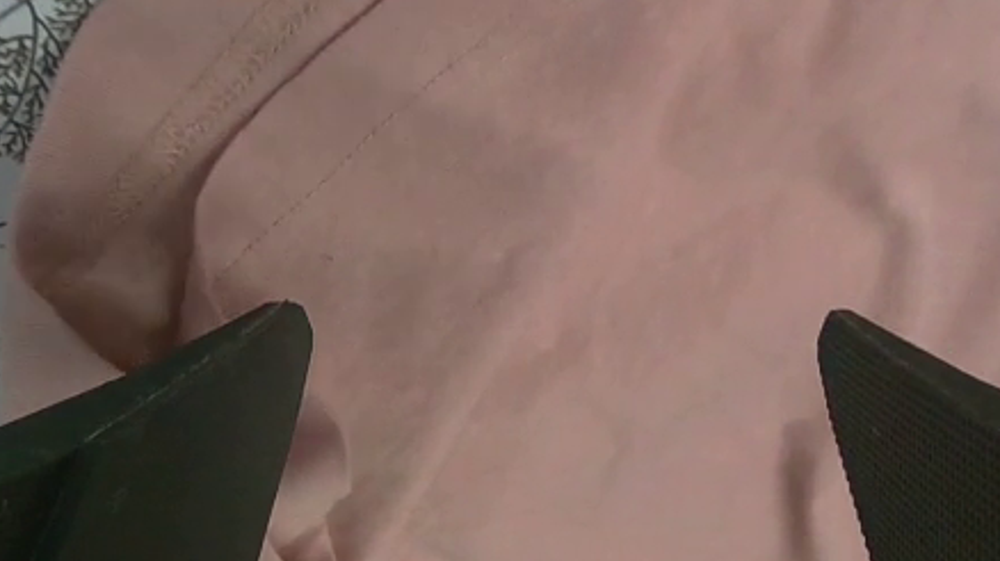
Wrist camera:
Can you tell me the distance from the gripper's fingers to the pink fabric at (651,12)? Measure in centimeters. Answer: Straight-line range from the fingertips to the pink fabric at (651,12): 7.7 centimeters.
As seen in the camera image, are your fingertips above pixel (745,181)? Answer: No.
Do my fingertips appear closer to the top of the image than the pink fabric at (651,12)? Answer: No.
